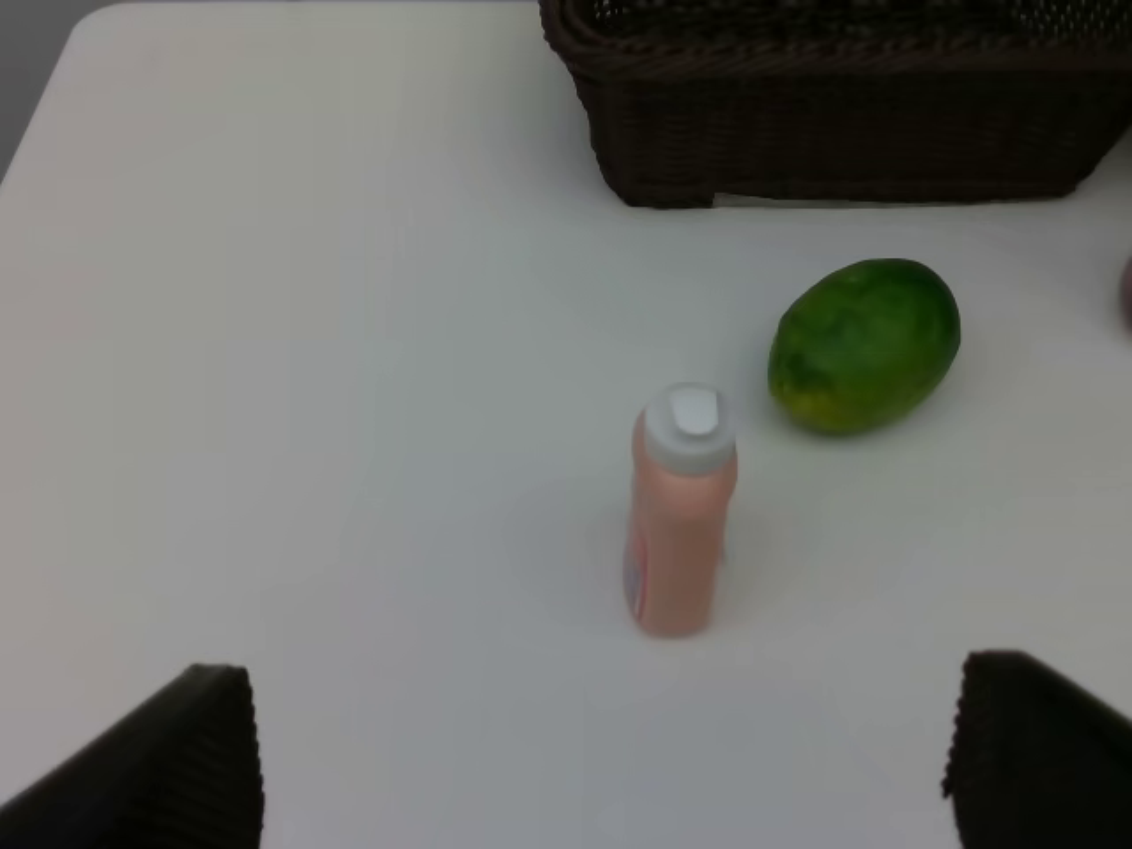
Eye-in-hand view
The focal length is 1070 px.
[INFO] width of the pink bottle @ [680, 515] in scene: 3 centimeters
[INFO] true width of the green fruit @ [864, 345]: 8 centimeters
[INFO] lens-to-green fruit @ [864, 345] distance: 41 centimeters
